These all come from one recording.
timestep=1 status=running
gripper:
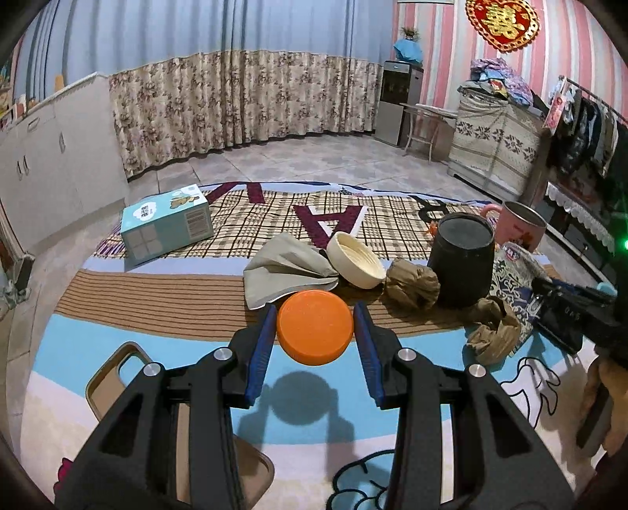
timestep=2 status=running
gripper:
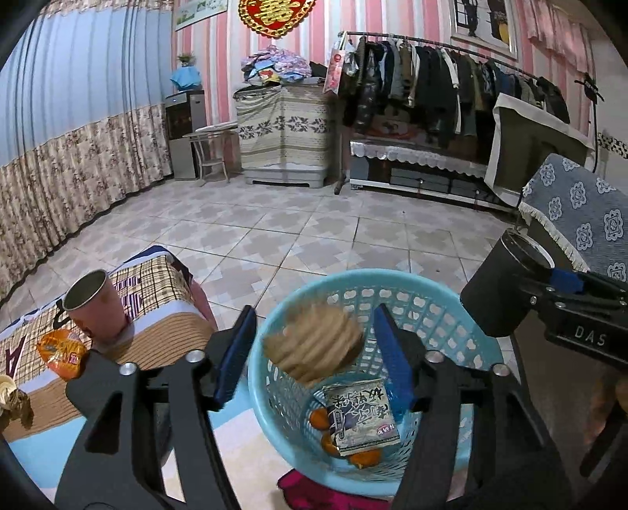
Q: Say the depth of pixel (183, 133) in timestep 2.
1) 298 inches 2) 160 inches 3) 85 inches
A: 3)
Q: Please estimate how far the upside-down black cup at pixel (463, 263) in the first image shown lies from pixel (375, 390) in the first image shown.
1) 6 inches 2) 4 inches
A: 1)
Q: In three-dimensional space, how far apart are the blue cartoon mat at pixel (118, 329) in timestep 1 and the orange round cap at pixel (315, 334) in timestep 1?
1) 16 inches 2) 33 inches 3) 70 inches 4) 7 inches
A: 4)
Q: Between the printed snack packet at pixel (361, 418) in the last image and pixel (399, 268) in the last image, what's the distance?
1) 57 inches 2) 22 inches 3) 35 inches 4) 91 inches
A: 3)
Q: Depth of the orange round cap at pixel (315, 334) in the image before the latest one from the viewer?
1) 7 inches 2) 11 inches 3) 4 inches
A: 3)
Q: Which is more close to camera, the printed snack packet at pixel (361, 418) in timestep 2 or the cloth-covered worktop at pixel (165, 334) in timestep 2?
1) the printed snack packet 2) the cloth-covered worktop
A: 2)
